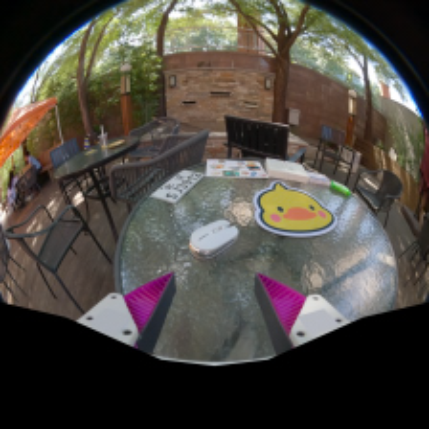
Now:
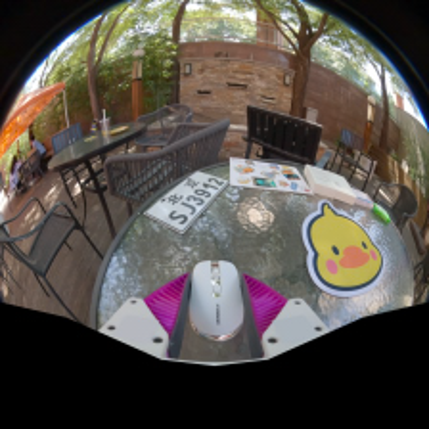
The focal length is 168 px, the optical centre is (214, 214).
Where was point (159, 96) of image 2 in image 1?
[147, 109]
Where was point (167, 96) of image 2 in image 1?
[155, 109]
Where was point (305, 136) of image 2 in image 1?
[274, 137]
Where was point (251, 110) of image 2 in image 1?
[228, 119]
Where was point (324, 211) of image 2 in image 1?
[276, 187]
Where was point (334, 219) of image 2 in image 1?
[284, 192]
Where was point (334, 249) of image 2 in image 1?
[279, 208]
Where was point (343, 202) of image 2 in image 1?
[297, 181]
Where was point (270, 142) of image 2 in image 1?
[247, 145]
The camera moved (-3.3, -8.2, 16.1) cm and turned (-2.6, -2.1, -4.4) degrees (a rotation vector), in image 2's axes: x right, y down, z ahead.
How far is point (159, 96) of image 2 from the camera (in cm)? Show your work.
Same point in image 1: (147, 109)
Lens distortion: too large to triangulate
Depth ≈ 263.5 cm
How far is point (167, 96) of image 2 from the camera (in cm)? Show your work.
Same point in image 1: (155, 109)
Lens distortion: too large to triangulate
Depth ≈ 280.3 cm
